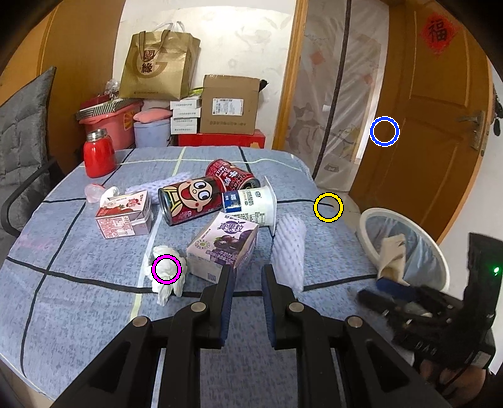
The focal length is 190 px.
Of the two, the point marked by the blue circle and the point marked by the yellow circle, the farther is the point marked by the blue circle.
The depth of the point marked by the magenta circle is 6in.
